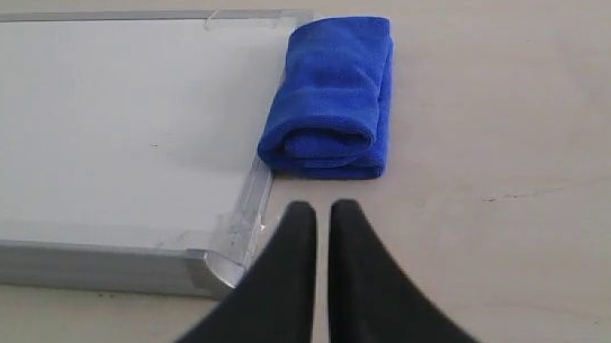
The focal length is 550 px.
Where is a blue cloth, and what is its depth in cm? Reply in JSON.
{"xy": [326, 125], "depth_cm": 33.4}
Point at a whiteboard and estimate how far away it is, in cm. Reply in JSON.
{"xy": [117, 175], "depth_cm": 37.6}
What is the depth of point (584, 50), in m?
0.443
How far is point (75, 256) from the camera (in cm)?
29.9
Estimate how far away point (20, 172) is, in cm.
38.7
